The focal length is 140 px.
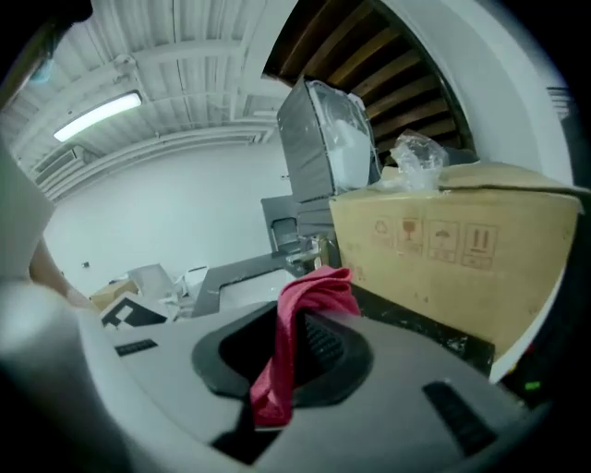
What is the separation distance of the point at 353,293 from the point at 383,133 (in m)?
1.97

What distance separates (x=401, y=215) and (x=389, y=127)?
188.4cm

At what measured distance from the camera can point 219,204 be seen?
2.15 metres

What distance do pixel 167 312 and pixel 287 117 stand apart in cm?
224.2

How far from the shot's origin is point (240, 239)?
7.657 feet

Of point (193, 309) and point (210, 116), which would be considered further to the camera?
point (210, 116)

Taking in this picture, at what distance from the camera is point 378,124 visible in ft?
4.22

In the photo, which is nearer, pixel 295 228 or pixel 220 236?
pixel 220 236

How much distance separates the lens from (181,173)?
185.4 cm

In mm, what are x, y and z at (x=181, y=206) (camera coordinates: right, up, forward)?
(-1718, 472, 1916)

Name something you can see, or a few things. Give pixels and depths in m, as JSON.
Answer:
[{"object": "cloth", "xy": [290, 323], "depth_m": 0.091}]

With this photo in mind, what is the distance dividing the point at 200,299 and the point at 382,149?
244.0 centimetres

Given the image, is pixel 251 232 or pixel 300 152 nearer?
pixel 300 152

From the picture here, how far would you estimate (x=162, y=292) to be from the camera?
1164 mm

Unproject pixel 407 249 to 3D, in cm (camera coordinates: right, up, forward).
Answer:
(23.0, -2.7, 21.9)

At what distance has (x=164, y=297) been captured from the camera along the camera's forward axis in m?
1.19

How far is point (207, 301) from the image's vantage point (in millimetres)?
425

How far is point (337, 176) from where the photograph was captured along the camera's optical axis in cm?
71.6
